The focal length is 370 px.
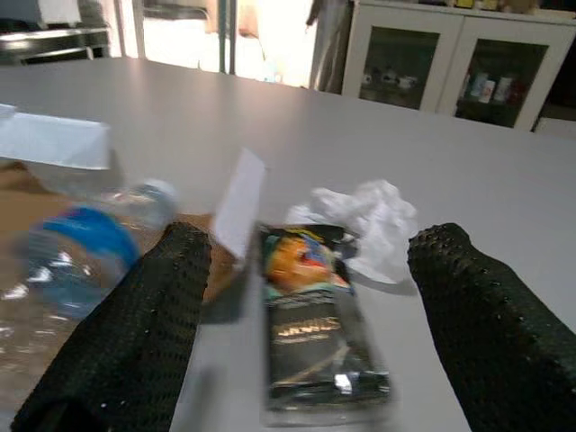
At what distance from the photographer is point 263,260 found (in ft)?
0.652

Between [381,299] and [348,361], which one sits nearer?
[348,361]

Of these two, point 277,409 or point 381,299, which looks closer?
point 277,409

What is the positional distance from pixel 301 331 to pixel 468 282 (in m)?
0.099

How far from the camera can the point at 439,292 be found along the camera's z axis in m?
0.086

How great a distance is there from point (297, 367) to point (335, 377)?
0.62 inches

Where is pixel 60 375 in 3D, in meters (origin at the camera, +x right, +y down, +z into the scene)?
(-0.034, 0.025, 0.055)

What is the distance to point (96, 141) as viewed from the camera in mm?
255

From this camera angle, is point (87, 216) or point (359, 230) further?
point (359, 230)

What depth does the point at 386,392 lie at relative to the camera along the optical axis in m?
0.150

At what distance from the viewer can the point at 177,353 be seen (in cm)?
7.4

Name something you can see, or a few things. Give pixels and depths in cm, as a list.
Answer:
- tissue (364, 220): 23.9 cm
- snack packet (310, 328): 16.1 cm

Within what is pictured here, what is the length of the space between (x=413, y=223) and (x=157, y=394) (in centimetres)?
20.7

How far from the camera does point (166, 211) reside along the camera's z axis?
0.238 meters

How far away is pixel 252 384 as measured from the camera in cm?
16.5

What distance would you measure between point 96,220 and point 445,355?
0.158m

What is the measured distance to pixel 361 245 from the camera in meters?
0.228

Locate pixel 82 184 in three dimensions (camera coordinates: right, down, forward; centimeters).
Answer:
(-14.8, -1.9, 26.2)
